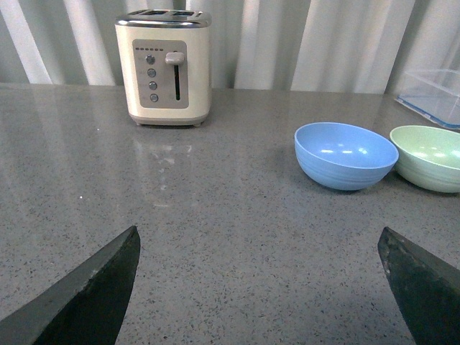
how far ahead of the gripper tips is the blue bowl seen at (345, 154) along its axis
Roughly is fine.
=> 0.32 meters.
Do you need to move left to be aligned with the blue bowl?
=> No.
